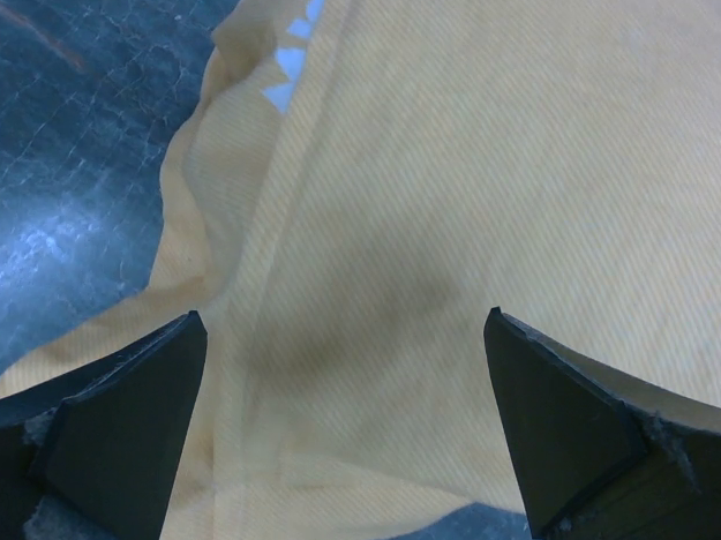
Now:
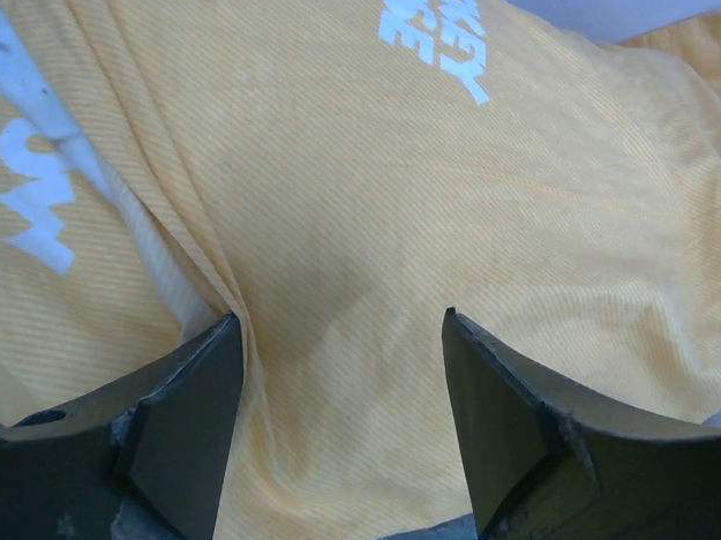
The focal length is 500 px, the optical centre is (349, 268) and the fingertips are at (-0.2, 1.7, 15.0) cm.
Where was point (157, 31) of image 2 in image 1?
out of view
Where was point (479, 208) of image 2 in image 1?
out of view
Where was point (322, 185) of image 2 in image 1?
[663, 148]
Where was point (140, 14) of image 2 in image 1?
out of view
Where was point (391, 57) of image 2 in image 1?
out of view
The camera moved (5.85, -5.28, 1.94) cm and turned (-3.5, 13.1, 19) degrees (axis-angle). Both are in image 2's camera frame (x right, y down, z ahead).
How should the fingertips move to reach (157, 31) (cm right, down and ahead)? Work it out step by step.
Match in image 1: out of view, so can't triangulate
Estimated depth ≈ 17.1 cm
Right of the camera = (x - centre x) · depth / focal length = (157 - 349) · 17.1 / 500 = -6.6 cm
Down from the camera = (y - centre y) · depth / focal length = (31 - 268) · 17.1 / 500 = -8.1 cm
Offset = (right, down, depth) - fingertips = (-6.6, -8.1, 17.1) - (-0.2, 1.7, 15.0) = (-6.4, -9.8, 2.1) cm
Would closing now pinch that exact spot? no
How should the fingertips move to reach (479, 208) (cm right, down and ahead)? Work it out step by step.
Match in image 1: out of view, so can't triangulate
Estimated depth ≈ 20.1 cm
Right of the camera = (x - centre x) · depth / focal length = (479 - 349) · 20.1 / 500 = 5.2 cm
Down from the camera = (y - centre y) · depth / focal length = (208 - 268) · 20.1 / 500 = -2.4 cm
Offset = (right, down, depth) - fingertips = (5.2, -2.4, 20.1) - (-0.2, 1.7, 15.0) = (5.4, -4.1, 5.1) cm
Would closing now pinch that exact spot? no
